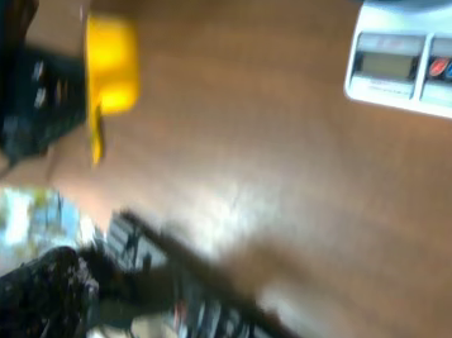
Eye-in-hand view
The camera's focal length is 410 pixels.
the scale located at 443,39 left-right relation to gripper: right
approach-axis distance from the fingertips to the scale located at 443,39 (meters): 0.27
